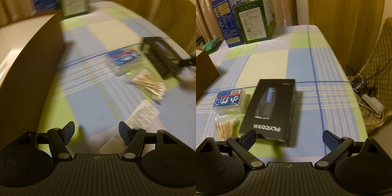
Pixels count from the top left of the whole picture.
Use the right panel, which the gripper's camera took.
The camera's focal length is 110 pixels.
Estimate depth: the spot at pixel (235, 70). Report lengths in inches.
Roughly 14.0 inches from the viewpoint.
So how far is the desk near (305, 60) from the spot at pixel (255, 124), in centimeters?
approx 25.6 centimeters
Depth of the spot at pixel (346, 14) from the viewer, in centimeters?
Somewhere near 49.1 centimeters.
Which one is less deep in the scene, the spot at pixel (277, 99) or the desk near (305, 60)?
That's the spot at pixel (277, 99).
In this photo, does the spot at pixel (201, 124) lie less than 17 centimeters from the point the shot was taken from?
No
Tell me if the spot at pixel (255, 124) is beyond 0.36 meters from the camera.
No
